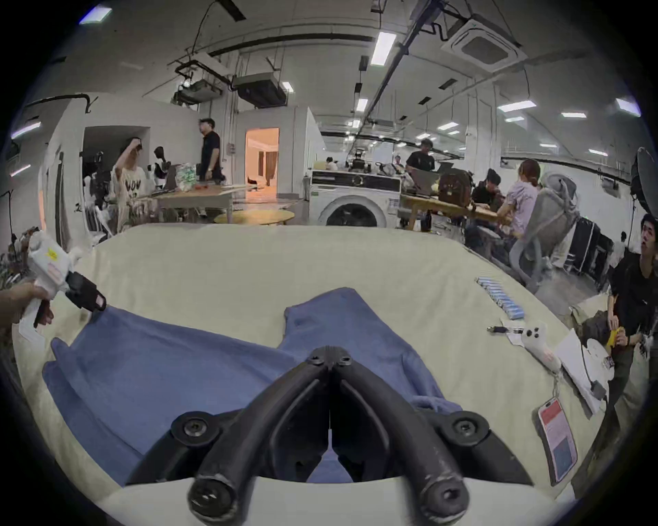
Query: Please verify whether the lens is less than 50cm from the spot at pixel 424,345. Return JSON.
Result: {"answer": true}
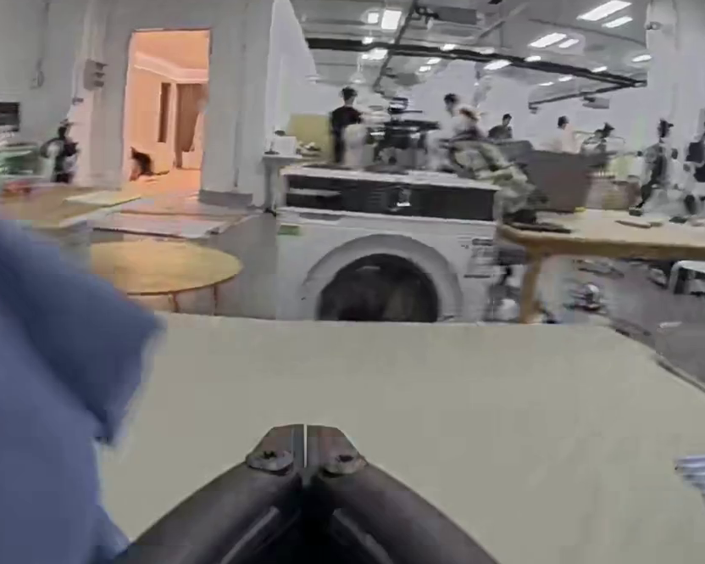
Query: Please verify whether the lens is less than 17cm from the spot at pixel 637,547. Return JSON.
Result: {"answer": false}
